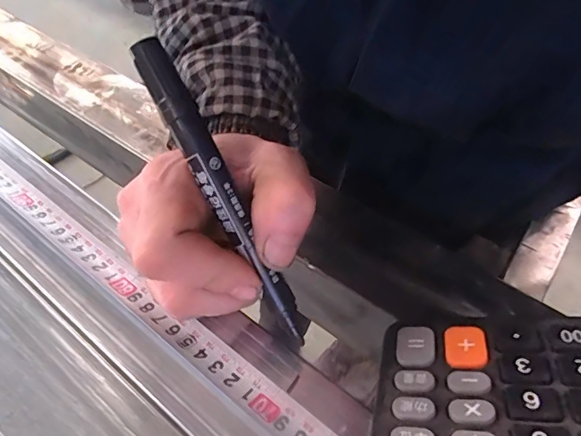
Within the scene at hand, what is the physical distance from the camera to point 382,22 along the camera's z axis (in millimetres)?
224

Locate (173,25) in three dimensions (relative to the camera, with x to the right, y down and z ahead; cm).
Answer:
(-7.8, -12.7, 30.0)

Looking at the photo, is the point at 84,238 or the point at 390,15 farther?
the point at 84,238

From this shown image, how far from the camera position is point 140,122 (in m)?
0.439

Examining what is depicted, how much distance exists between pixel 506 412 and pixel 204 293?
4.94 inches

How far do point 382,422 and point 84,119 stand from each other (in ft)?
1.302

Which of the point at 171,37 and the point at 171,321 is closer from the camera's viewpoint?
the point at 171,321

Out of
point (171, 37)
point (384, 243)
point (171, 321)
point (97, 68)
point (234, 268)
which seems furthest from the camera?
point (97, 68)

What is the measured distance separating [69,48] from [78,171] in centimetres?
110.0

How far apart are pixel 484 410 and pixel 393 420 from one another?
0.114 feet

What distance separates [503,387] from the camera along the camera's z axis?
0.186 meters

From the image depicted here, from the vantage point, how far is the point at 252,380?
214mm

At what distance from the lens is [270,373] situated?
9.82 inches

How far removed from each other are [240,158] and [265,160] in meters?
0.016

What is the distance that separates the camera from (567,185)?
454 mm

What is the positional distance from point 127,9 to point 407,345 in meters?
2.499

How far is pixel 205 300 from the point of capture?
18.9cm

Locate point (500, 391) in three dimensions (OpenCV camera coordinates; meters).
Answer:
(0.084, 0.070, 0.185)

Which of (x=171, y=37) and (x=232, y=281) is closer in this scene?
(x=232, y=281)

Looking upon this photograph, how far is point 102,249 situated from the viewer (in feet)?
0.857

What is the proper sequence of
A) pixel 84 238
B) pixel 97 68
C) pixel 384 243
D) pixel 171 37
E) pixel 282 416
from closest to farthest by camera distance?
pixel 282 416 → pixel 84 238 → pixel 171 37 → pixel 384 243 → pixel 97 68

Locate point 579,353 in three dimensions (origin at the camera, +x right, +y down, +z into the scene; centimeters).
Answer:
(11.8, 5.5, 19.0)

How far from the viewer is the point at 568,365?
0.613ft
